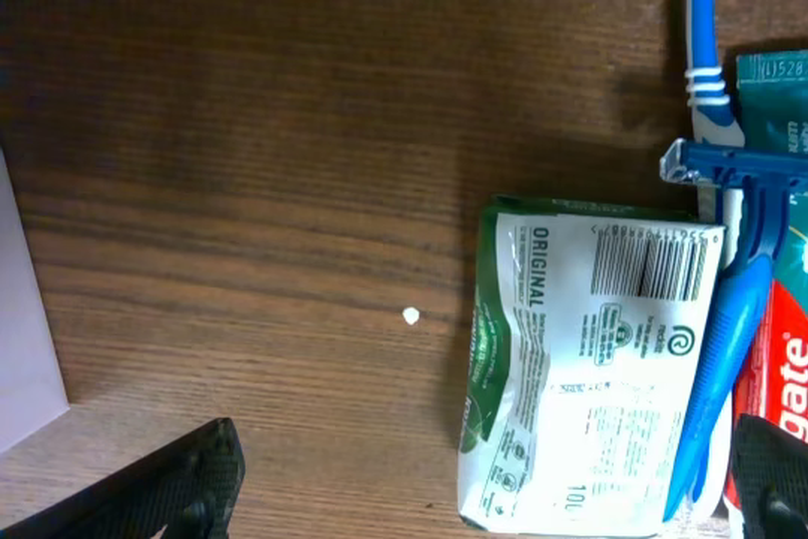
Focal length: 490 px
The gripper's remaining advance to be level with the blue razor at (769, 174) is 0.035 meters.
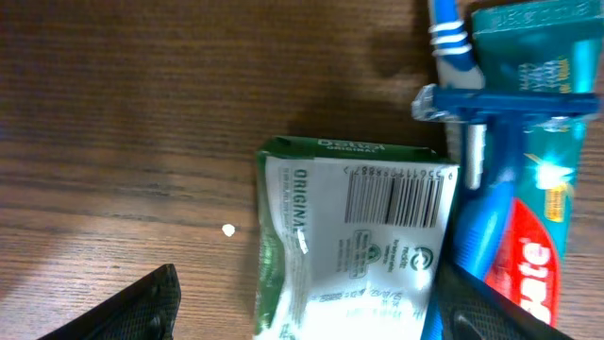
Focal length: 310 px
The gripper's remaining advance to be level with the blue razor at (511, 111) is 0.006 meters.
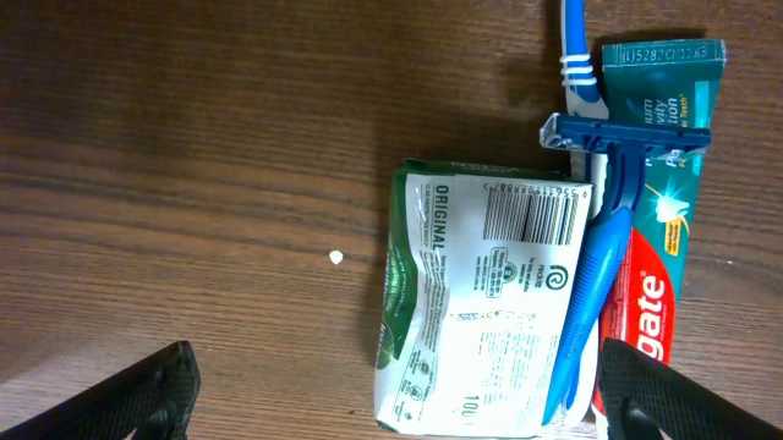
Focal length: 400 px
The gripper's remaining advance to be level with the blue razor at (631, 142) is 0.036 meters.
